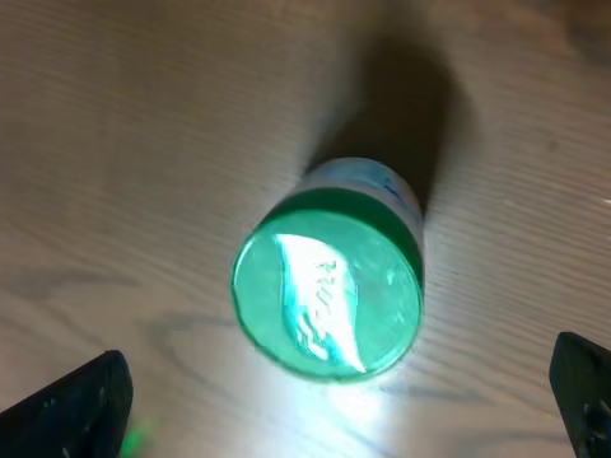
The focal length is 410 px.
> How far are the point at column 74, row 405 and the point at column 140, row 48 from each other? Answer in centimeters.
18.9 cm
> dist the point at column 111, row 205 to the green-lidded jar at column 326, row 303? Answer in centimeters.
17.6 cm
